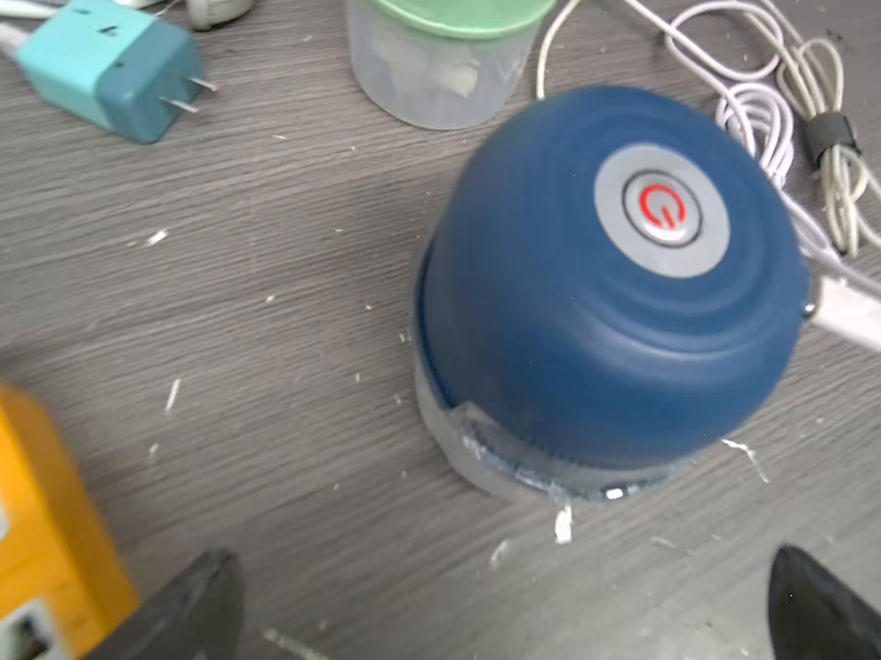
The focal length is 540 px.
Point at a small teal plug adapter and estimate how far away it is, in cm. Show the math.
Position in the image: (107, 62)
Edge pixels: (90, 121), (140, 11)
Apparent span = √((140 − 90)² + (121 − 11)²) = 121 px
Physical span ≈ 4.4 cm
Distance = focal length × physical span / apparent span = 540 × 4.4 / 121 = 19.6 cm
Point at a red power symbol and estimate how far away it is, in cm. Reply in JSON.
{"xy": [657, 187], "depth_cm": 11.0}
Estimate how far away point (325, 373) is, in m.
0.19
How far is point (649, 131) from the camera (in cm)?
11.7
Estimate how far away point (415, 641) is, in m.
0.16
